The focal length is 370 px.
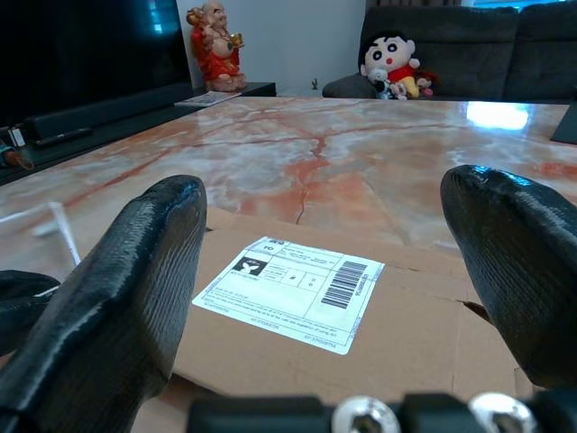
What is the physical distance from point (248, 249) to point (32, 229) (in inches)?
9.31

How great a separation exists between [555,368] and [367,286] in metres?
0.17

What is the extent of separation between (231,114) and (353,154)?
1.187 ft

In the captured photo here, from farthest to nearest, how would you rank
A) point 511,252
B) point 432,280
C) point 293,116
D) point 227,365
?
point 293,116 → point 432,280 → point 227,365 → point 511,252

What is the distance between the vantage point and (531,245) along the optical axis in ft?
0.22

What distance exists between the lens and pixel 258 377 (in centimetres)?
17.0

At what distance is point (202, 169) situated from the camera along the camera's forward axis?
1.555ft

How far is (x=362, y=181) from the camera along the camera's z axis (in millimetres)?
399

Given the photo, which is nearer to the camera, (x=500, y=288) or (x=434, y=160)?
(x=500, y=288)

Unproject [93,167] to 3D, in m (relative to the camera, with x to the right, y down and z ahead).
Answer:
(-0.276, -0.067, 0.524)

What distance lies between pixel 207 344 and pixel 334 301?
3.01 inches

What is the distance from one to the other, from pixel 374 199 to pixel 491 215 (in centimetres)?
28.6

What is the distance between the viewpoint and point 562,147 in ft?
1.49

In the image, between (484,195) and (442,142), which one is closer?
(484,195)

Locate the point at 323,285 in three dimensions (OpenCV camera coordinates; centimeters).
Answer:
(2.4, 4.6, 23.2)

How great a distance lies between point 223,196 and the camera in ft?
1.28

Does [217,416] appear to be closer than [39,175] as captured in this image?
Yes

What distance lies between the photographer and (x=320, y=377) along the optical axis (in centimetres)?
16.9

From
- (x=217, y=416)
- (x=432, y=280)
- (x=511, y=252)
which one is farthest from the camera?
(x=432, y=280)

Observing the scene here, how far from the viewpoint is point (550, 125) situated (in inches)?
20.99

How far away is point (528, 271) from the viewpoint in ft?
0.22

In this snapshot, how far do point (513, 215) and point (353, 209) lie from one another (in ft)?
0.90

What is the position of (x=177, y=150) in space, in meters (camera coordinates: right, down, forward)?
(-0.165, -0.097, 0.558)
